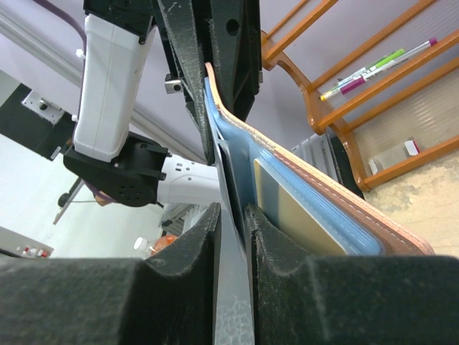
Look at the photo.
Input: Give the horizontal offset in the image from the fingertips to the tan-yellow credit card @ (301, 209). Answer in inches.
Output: Close to 1.0 in right.
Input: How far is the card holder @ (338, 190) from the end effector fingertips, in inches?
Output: Distance is 2.7 in.
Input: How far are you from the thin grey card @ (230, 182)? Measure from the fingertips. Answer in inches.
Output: I'd put it at 0.7 in.
